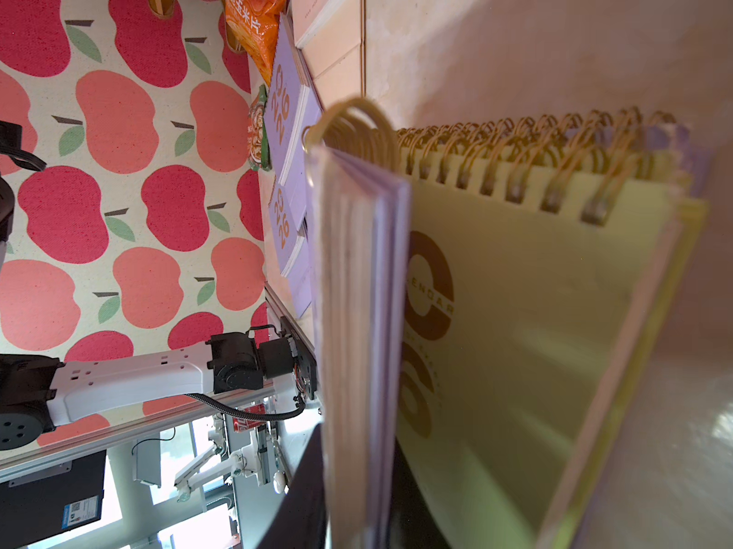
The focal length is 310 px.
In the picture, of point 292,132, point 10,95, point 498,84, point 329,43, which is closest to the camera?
point 498,84

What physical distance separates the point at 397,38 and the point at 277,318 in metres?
0.62

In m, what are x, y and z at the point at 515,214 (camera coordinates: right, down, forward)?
(0.035, -0.013, 0.074)

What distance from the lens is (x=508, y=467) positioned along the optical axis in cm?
9.0

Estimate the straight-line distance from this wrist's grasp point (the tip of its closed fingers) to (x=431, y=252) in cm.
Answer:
6.1

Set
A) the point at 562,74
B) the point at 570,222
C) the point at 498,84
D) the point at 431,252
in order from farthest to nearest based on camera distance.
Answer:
the point at 498,84 > the point at 562,74 > the point at 431,252 > the point at 570,222

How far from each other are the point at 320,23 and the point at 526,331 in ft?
1.11

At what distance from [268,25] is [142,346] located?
2.377 ft

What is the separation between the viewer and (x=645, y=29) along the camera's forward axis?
0.333 ft

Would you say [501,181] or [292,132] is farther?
[292,132]

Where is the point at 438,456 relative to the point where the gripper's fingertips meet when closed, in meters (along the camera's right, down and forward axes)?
(0.032, 0.016, 0.024)

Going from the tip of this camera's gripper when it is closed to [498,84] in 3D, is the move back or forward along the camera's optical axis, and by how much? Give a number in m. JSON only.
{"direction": "forward", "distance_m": 0.051}

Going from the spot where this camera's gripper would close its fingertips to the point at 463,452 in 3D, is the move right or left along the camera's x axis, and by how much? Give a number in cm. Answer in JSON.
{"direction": "right", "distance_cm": 3.7}

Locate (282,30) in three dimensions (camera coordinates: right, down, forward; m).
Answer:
(-0.109, -0.293, 0.380)

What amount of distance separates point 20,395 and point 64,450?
504 mm

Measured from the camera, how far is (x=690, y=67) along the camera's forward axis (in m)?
0.10

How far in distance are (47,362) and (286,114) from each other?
44.0 cm

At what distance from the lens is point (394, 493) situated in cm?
7.2

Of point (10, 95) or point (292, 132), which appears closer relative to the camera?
point (292, 132)

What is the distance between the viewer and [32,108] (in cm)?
54.3

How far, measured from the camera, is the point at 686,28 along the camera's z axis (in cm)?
9.4

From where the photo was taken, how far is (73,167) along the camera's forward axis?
0.59m

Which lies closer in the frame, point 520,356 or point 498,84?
point 520,356

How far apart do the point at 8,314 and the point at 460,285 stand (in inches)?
36.24

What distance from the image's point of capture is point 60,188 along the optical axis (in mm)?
588

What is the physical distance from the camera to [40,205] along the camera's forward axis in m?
0.58

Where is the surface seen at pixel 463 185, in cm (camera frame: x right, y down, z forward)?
(2.7, -2.3, 8.7)
